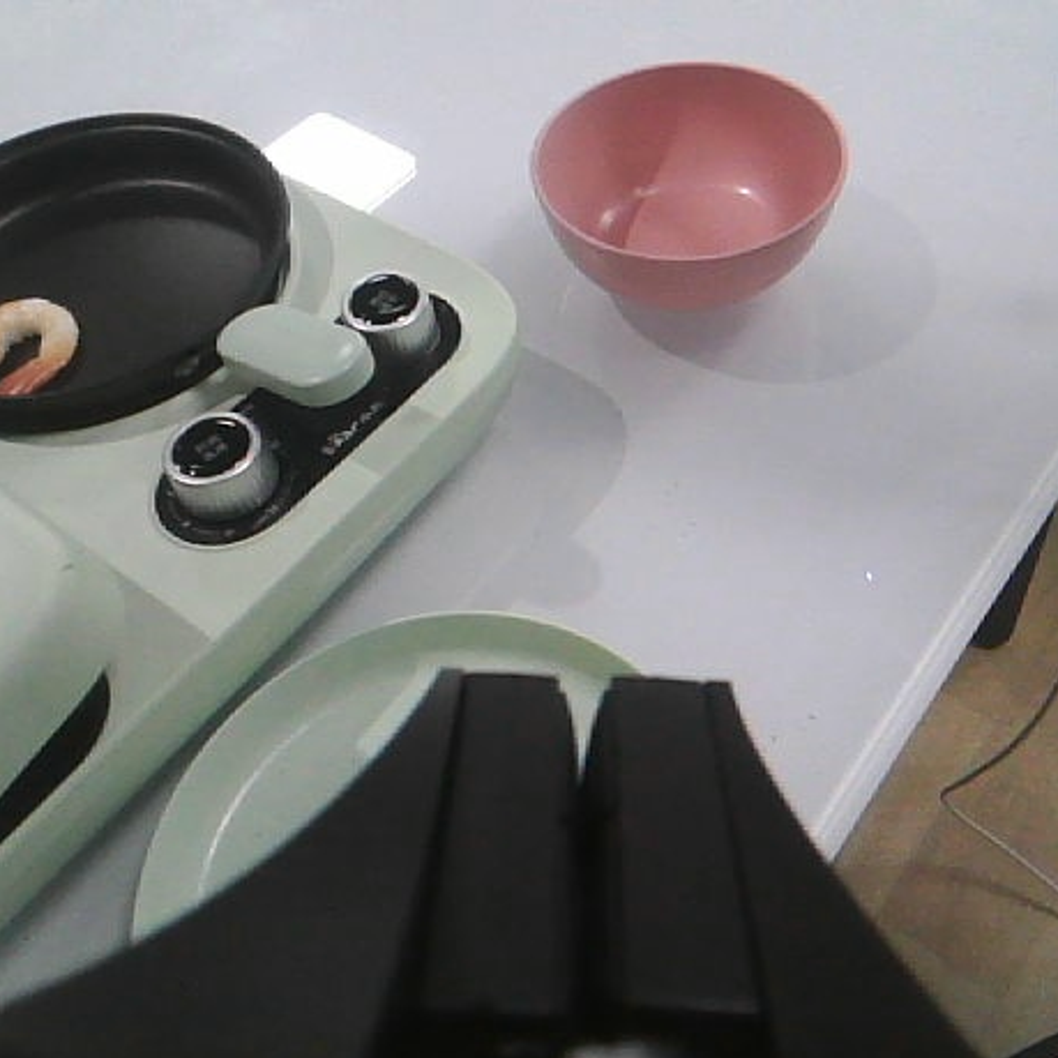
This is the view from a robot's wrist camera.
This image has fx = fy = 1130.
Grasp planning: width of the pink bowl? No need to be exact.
I'd put it at 5 inches.
